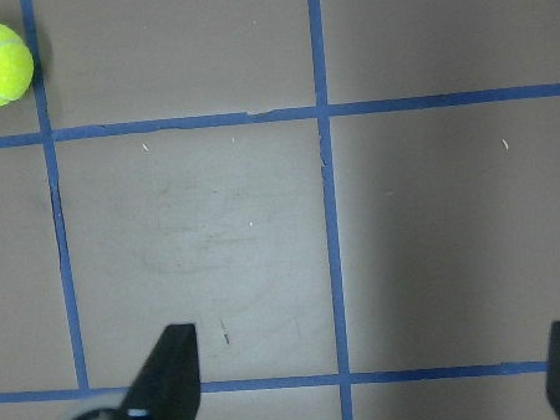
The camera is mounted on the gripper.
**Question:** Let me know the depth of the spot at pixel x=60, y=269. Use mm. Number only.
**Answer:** 539

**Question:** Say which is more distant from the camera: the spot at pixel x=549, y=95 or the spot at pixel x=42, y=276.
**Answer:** spot at pixel x=42, y=276

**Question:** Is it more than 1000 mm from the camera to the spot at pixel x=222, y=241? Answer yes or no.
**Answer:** No.

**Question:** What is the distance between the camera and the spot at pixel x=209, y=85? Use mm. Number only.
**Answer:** 501

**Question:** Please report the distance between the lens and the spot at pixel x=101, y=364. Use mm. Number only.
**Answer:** 547

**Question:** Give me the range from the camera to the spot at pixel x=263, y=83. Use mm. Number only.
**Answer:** 495

